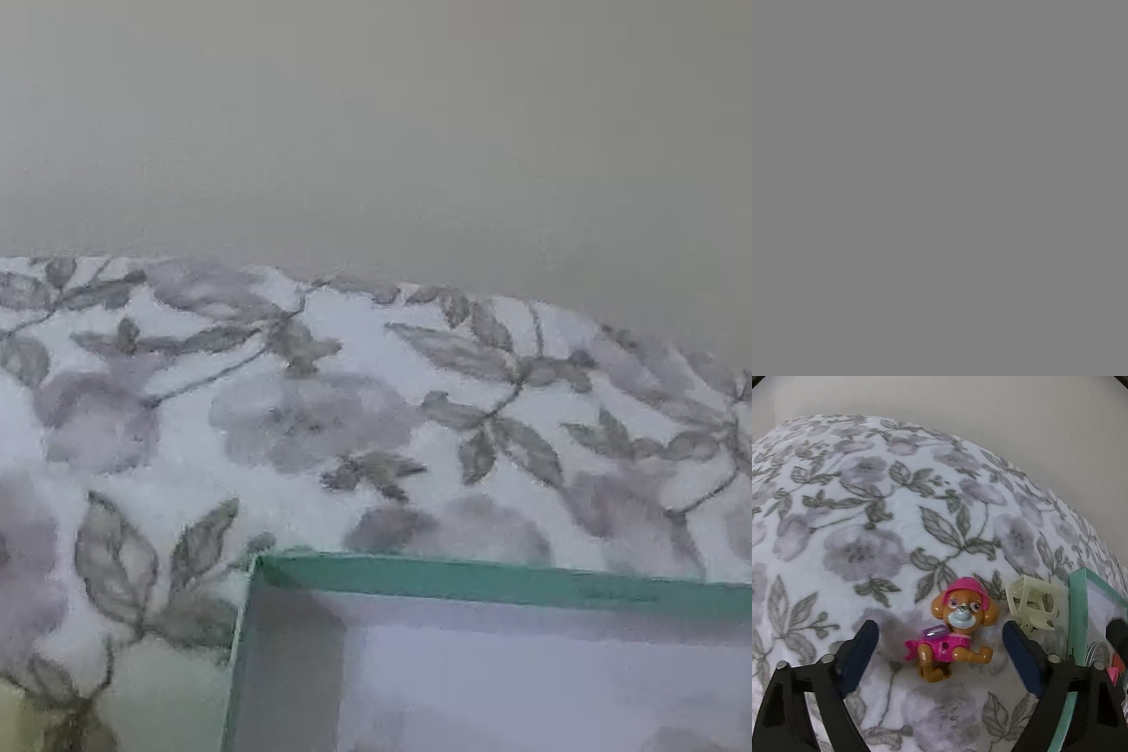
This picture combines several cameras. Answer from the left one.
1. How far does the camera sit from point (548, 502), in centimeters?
26.8 cm, roughly.
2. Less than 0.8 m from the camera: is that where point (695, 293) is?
Yes
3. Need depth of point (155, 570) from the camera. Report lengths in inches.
I'd say 8.7 in.
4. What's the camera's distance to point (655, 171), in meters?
The depth is 0.345 m.
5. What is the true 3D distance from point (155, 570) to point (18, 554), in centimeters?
~4.9 cm
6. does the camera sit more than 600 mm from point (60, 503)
No
